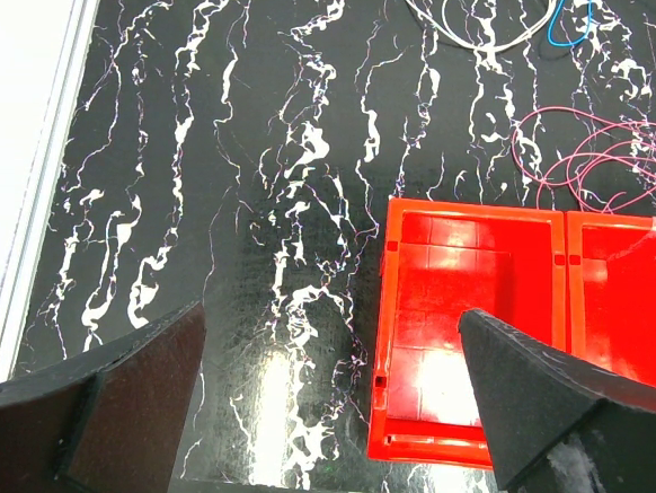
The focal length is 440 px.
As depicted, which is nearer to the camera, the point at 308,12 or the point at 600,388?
the point at 600,388

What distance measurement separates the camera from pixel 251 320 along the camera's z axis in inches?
14.48

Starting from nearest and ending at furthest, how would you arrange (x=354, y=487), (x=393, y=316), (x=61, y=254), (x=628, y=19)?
(x=393, y=316)
(x=354, y=487)
(x=61, y=254)
(x=628, y=19)

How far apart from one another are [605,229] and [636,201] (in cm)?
11.7

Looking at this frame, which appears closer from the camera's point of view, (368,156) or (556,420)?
(556,420)

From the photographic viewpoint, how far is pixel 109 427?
0.281 ft

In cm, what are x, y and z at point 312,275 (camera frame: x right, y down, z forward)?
(-1.3, 2.5, 37.4)

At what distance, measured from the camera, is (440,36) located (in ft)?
1.406

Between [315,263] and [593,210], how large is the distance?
0.805 ft

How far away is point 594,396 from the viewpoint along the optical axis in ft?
0.243

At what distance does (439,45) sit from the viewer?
16.77 inches

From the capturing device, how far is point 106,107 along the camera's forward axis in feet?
1.415

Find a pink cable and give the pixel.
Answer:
[610, 155]

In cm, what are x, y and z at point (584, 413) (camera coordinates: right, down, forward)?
(4.6, 3.0, 7.6)

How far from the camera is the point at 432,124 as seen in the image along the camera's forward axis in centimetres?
40.4

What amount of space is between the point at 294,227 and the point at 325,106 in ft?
0.397

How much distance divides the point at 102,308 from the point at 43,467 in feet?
1.140

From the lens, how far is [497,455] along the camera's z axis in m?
0.115
